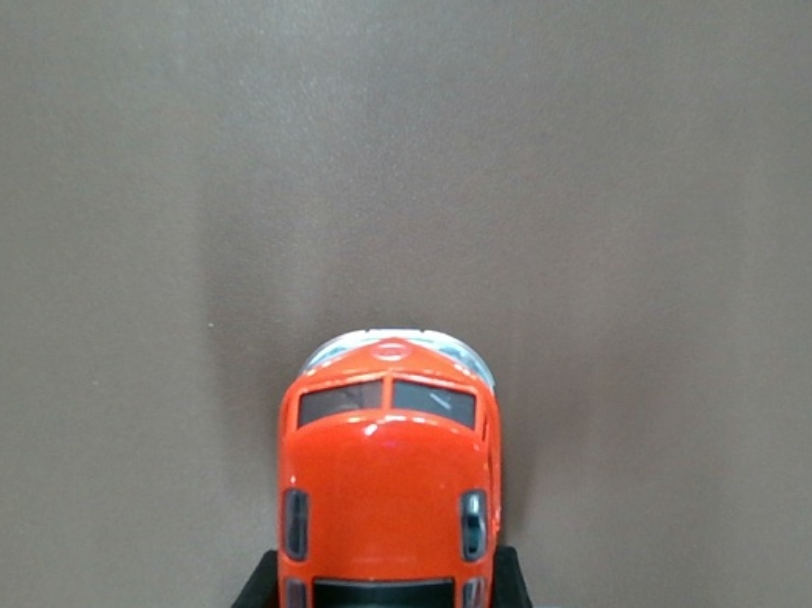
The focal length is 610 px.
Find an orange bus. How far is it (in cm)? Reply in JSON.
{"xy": [390, 415], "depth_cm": 11.8}
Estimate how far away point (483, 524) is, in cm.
12.3
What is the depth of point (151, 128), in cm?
15.6
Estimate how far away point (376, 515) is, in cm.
11.7
